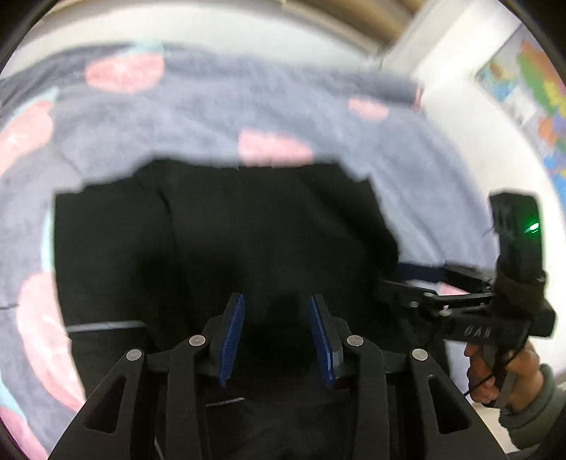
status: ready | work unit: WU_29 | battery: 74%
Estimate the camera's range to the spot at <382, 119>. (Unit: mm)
515 mm
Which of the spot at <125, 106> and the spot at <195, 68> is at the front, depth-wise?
the spot at <125, 106>
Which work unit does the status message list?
The work unit listed is WU_29.
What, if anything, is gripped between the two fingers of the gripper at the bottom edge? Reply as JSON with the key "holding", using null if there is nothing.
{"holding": null}
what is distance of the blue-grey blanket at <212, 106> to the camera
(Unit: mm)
356 mm
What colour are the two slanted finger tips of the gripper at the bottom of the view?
The finger tips are blue.
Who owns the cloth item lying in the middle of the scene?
The photo can't tell us who owns it.
